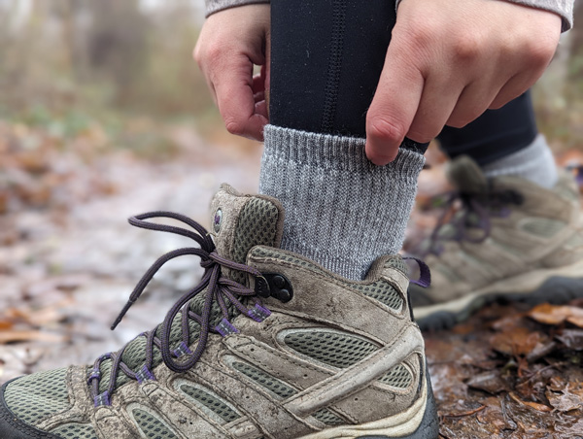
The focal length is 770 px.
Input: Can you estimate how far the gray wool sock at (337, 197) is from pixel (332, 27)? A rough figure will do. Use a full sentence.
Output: As the crow flies, pixel (332, 27) to the gray wool sock at (337, 197) is 11 centimeters.
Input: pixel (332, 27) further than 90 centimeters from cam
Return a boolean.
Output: False
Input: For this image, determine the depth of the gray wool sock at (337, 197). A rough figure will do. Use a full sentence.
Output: The camera sees the gray wool sock at (337, 197) at a depth of 49 centimeters.
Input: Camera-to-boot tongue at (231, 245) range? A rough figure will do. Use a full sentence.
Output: Measured from the camera, the boot tongue at (231, 245) is 49 centimeters away.
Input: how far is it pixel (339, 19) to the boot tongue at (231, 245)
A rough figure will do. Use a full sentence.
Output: A straight line from pixel (339, 19) to the boot tongue at (231, 245) would be 15 centimeters long.
